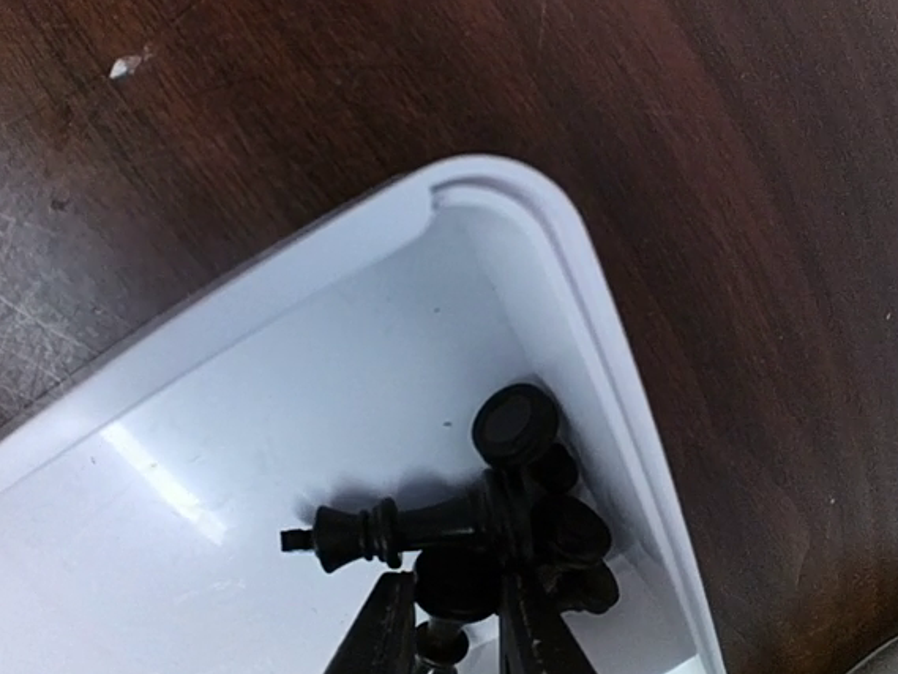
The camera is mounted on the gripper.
Is the white divided tray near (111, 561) sitting left or right of the fingertips?
left

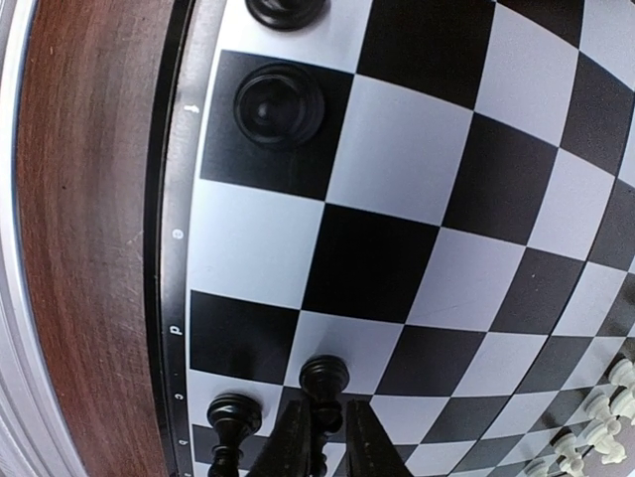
Is the chessboard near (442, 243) sitting left or right of the fingertips?
right

